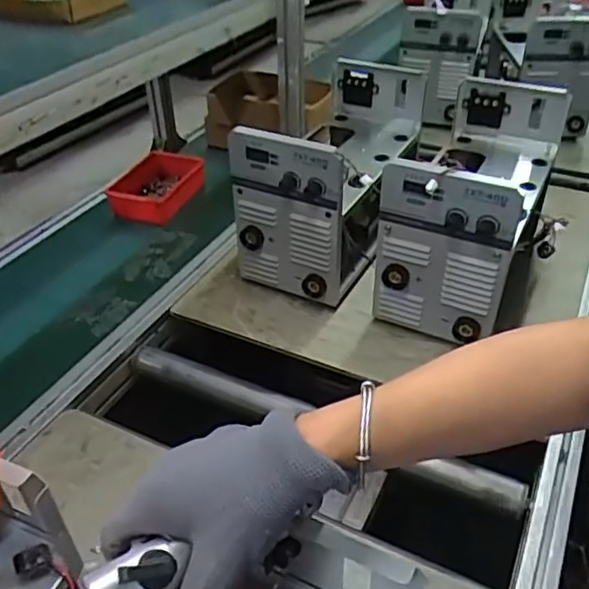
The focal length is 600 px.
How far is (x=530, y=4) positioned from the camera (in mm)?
1915

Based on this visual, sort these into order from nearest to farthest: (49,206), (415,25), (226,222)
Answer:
(226,222), (49,206), (415,25)

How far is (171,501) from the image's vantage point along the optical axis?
322 mm

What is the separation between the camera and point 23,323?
995 mm

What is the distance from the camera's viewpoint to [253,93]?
59.62 inches

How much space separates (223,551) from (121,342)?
2.285ft

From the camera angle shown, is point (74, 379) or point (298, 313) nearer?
point (74, 379)

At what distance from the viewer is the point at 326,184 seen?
0.844 meters

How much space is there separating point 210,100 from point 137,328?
658 millimetres

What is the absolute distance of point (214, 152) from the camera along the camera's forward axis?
4.893 feet

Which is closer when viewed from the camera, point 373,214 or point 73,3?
point 73,3

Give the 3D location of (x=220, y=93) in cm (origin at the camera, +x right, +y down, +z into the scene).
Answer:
(-16.9, -46.1, 138.6)

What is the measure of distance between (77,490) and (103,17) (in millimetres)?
716

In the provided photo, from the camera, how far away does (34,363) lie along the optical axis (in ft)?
2.947

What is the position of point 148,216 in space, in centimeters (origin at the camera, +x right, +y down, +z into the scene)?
(-28.9, -15.4, 119.9)

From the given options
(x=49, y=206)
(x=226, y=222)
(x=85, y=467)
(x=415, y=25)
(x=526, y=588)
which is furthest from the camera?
(x=415, y=25)

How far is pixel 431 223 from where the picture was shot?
80.6 centimetres

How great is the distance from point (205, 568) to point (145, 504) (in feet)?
0.153

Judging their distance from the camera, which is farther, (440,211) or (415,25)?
(415,25)

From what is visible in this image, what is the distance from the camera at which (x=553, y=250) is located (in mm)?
1035

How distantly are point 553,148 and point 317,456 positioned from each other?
0.930 metres

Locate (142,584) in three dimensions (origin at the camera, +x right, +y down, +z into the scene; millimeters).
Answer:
(-79, 150, 313)

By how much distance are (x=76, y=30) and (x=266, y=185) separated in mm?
370
